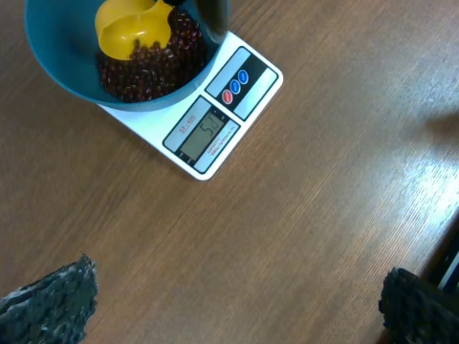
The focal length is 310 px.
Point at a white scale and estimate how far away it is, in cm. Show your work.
Position in the image: (196, 130)
Opposite edges: (153, 147), (237, 37)
Size in the image = sqrt((237 - 153)^2 + (147 - 37)^2) = 138 px
True size ≈ 15.2 cm
Distance from the camera = focal length * true size / size in the image = 310 * 15.2 / 138 = 34.1 cm
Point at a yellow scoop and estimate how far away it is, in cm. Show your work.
Position in the image: (130, 19)
Opposite edges: (96, 30), (170, 30)
Size in the image = 170 - 96 = 74 px
True size ≈ 7.1 cm
Distance from the camera = focal length * true size / size in the image = 310 * 7.1 / 74 = 29.7 cm
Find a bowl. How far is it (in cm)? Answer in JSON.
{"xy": [59, 19], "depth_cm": 28.5}
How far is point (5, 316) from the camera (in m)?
0.06
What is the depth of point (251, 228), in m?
0.34
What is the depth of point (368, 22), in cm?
38.1
